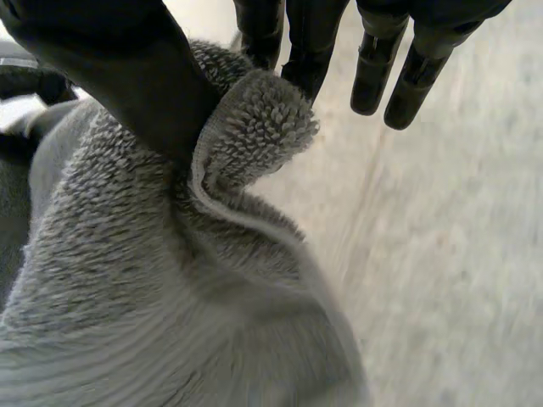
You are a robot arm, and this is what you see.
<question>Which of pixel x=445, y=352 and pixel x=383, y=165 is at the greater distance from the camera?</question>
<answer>Pixel x=383, y=165</answer>
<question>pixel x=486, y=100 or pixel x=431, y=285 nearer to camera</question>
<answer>Pixel x=431, y=285</answer>
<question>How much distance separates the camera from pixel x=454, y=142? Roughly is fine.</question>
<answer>60 centimetres</answer>
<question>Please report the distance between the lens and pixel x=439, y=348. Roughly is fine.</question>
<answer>48 centimetres</answer>
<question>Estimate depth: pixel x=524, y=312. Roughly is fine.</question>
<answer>45 centimetres</answer>
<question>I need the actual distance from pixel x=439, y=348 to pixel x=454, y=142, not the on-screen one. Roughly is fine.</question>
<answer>35 centimetres</answer>
